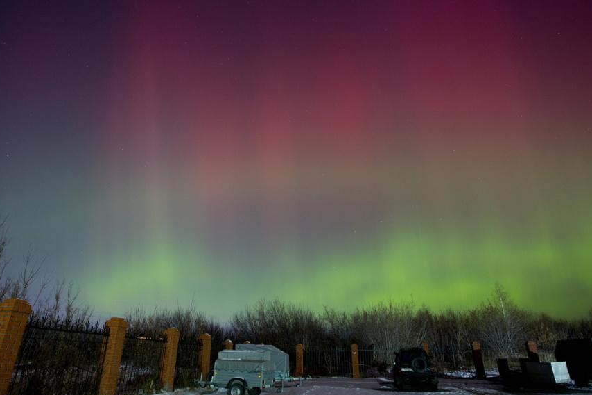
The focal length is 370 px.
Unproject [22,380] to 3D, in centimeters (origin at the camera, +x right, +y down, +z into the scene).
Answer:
(-763, 512, 993)

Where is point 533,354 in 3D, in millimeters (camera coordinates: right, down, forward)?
(16909, 11307, 27303)

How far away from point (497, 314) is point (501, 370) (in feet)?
106

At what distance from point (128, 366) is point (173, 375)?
103 inches

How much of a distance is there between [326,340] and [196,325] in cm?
1457

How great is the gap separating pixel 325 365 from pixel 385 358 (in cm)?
941

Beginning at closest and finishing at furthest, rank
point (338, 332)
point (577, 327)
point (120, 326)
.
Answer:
point (120, 326)
point (338, 332)
point (577, 327)

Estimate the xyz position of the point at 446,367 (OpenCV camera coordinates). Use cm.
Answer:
(1439, 1643, 3620)

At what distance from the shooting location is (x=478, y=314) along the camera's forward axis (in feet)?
208

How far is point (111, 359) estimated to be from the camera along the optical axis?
12478 mm

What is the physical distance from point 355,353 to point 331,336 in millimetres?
16576

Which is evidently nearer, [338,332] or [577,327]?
[338,332]

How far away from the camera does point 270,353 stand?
15928 millimetres

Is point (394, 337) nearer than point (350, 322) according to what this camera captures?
Yes

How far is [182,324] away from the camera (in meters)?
36.1

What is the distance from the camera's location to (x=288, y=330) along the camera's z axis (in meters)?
43.4

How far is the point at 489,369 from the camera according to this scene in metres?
37.0

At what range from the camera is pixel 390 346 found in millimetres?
40340

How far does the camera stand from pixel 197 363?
2070cm

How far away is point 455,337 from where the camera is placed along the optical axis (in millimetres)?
55177

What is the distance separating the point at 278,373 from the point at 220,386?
258 cm

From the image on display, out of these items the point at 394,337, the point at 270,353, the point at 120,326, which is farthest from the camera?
the point at 394,337

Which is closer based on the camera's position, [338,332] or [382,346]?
[382,346]
